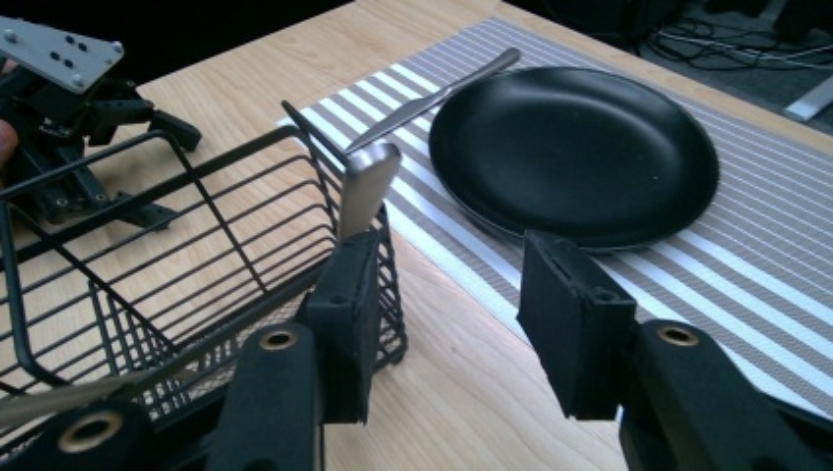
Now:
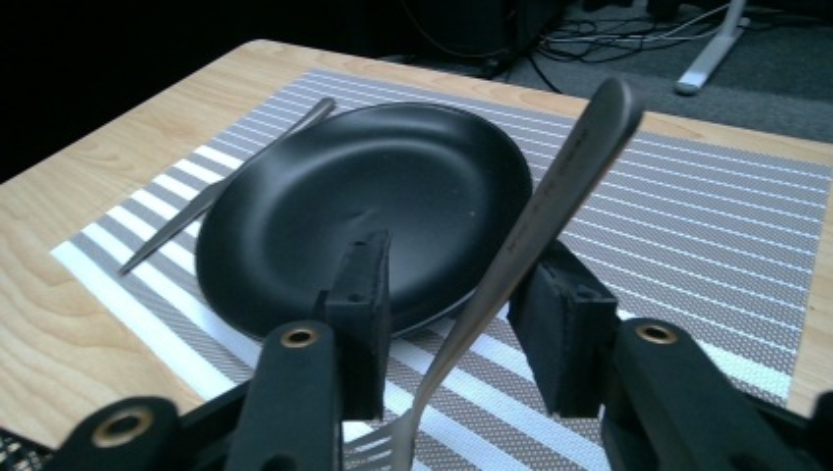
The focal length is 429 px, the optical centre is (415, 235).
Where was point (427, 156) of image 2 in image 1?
[614, 121]
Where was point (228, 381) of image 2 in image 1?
[451, 254]
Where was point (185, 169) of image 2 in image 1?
[384, 81]
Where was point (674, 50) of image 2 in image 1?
[790, 74]
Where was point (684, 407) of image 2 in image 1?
on the gripper
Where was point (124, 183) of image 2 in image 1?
[329, 80]
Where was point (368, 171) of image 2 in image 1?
[561, 122]
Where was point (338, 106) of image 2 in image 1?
[521, 58]
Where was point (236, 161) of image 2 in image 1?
[431, 85]
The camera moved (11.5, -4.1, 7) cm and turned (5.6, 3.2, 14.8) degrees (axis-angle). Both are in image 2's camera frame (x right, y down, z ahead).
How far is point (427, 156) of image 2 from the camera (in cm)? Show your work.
Match in image 1: (614, 121)
Lens distortion: small
Without the rotation = (614, 121) rotated by (-5.6, -3.2, -14.8) degrees = (553, 125)
Shift in x = 553 - 427 = 126 px
Pixels from centre = 553 - 415 = 138 px
Depth = (focal length * move right - pixels from centre * move ahead) / shift = (429 * 11.5 - 138 * 7) / 126 = (4933.5 - 966) / 126 = 3967.5 / 126 = 31.5 cm
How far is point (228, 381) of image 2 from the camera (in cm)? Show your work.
Match in image 1: (451, 254)
Lens distortion: small
Without the rotation = (451, 254) rotated by (-5.6, -3.2, -14.8) degrees = (436, 289)
Shift in x = 436 - 228 = 208 px
Pixels from centre = 436 - 415 = 21 px
Depth = (focal length * move right - pixels from centre * move ahead) / shift = (429 * 11.5 - 21 * 7) / 208 = (4933.5 - 147) / 208 = 4786.5 / 208 = 23.0 cm
